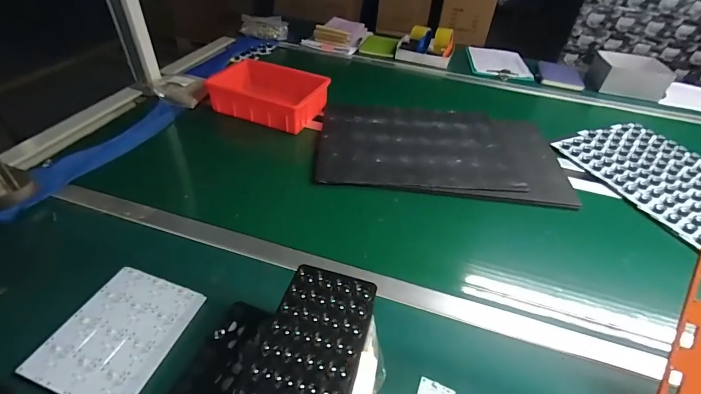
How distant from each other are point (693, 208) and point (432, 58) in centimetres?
87.5

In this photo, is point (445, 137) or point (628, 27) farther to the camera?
point (628, 27)

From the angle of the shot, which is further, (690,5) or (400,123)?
(690,5)

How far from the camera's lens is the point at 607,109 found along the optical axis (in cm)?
131.7

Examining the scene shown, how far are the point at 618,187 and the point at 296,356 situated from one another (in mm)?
843

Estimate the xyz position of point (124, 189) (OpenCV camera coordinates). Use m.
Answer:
(-0.555, -0.018, 0.866)

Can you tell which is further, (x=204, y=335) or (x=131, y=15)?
(x=131, y=15)

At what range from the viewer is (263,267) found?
0.670 m

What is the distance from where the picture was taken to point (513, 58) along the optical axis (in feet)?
4.633

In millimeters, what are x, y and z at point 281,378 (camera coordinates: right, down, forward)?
(-66, 175, 340)

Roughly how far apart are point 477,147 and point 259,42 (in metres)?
0.934

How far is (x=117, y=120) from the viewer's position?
3.302 ft

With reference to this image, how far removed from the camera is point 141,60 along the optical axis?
1.012 meters

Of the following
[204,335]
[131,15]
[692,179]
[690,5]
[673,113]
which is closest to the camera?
[204,335]

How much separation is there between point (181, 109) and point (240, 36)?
0.569 meters

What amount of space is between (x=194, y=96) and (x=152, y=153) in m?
0.200

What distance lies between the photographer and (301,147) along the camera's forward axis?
94.5 cm

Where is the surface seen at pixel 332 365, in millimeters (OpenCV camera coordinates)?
(-18, 167, 350)

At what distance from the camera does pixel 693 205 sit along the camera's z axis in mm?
778

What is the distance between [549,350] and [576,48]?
228.3 centimetres

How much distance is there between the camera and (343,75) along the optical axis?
1.479 m

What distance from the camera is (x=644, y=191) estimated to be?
80.3 cm

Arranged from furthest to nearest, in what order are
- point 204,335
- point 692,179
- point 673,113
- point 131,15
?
point 673,113 > point 131,15 > point 692,179 > point 204,335
